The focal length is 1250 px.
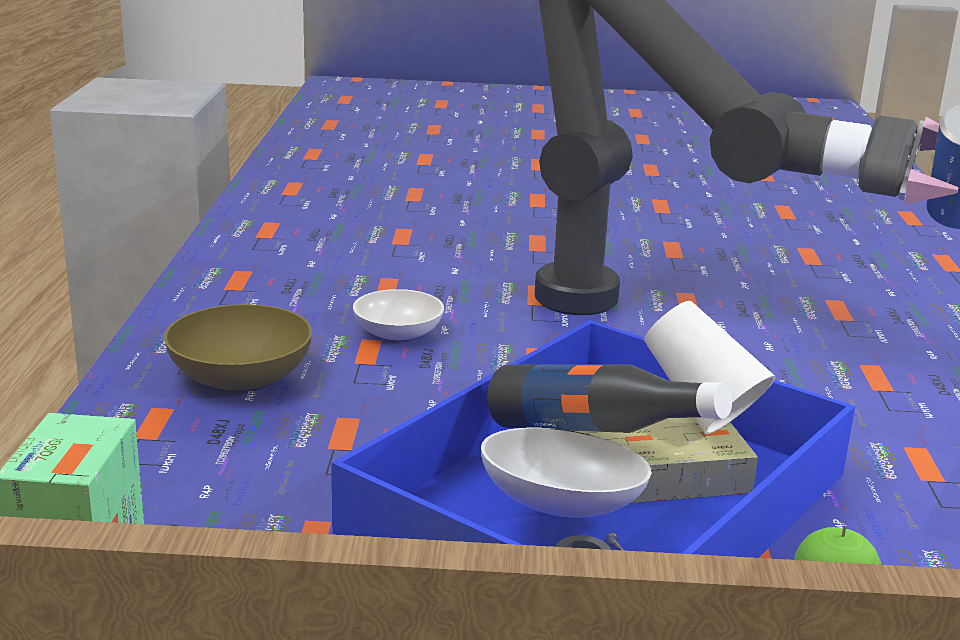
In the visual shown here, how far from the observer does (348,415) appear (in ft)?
4.236

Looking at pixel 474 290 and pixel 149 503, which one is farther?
pixel 474 290

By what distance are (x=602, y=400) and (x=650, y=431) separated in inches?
5.13

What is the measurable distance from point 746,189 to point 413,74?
2.952 ft

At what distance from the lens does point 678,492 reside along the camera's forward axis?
1.155 metres

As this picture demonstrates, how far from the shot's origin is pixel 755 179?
133.1 centimetres

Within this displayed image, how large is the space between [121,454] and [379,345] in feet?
1.912

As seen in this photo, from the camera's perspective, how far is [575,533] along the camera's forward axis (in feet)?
3.613

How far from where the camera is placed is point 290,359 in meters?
1.307

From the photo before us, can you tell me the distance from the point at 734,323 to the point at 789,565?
1052 mm

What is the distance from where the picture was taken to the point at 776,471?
1.070 m

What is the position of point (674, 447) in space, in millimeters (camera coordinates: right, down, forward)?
(181, 119, 1166)

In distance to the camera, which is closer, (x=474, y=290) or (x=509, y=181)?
(x=474, y=290)

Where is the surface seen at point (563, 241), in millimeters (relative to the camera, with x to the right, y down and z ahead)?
(103, -97, 1541)

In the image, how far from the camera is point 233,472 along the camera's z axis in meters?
1.180

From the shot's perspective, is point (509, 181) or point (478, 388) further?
point (509, 181)

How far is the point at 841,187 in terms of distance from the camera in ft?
6.802

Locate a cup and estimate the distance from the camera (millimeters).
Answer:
(707, 359), 1151 millimeters
